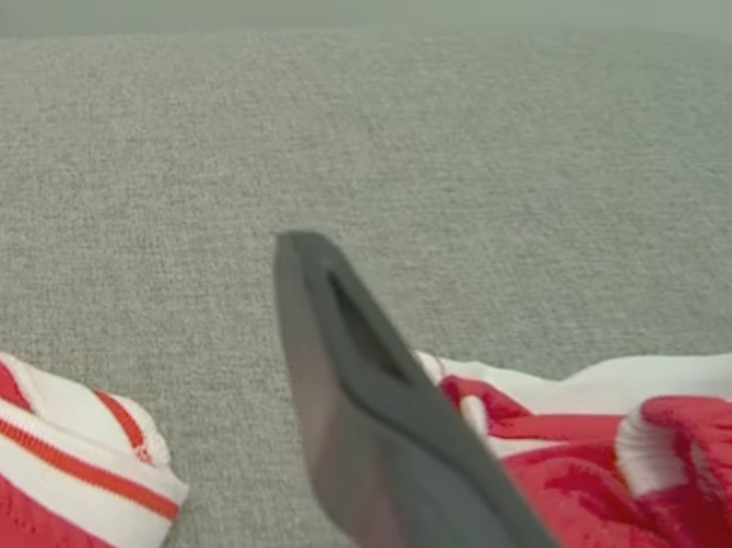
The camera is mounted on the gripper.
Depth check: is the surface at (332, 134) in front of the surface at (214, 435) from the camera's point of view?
no
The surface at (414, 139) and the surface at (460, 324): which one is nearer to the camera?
the surface at (460, 324)
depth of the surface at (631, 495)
20.0 cm
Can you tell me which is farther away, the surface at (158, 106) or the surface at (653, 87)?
the surface at (653, 87)
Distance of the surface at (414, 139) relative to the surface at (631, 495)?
15.0 cm
